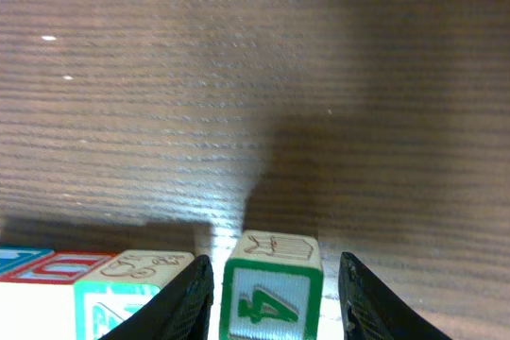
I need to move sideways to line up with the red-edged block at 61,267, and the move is 76 millimetres left.
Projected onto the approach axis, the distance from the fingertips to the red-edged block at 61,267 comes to 14 millimetres.
